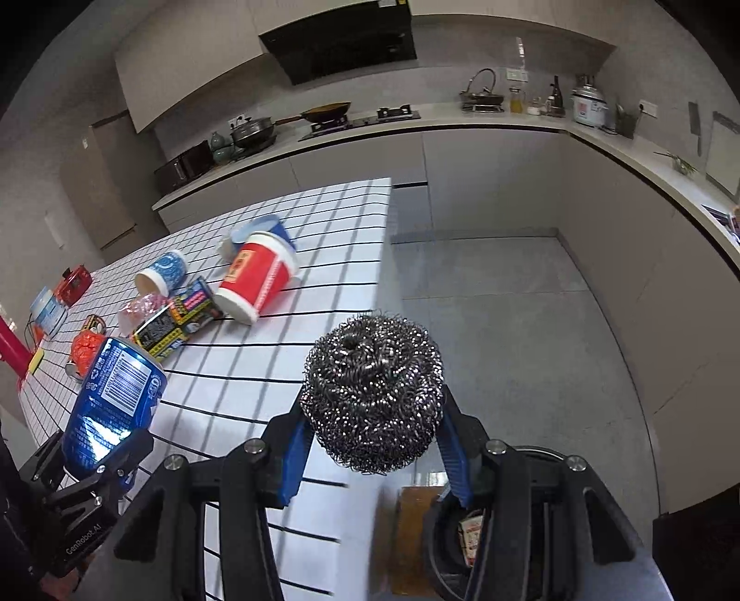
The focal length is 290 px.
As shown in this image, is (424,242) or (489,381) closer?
(489,381)

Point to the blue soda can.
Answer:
(114, 402)

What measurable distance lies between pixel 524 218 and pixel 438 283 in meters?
0.757

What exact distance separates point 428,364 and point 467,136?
1.600m

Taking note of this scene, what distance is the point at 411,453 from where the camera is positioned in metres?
0.090

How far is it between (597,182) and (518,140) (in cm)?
50.1

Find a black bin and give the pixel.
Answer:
(440,546)

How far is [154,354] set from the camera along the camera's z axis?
0.816 feet

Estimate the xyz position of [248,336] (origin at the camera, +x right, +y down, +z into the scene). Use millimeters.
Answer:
(-126, 17, 270)

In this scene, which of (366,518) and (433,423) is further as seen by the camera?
(366,518)

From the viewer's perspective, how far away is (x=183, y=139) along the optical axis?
174.3 cm

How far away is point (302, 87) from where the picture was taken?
1.489 metres

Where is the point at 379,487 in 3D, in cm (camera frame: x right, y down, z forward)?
(0.4, 10.9, 16.2)

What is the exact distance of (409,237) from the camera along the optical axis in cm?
181.4

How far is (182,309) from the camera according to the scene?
0.848ft

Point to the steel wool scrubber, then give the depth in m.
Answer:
(373, 391), 0.085 m

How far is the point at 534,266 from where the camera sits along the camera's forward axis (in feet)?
4.835

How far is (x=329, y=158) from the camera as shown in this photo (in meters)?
1.431

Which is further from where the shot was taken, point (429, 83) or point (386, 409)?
point (429, 83)

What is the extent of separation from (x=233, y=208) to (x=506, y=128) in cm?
180.0
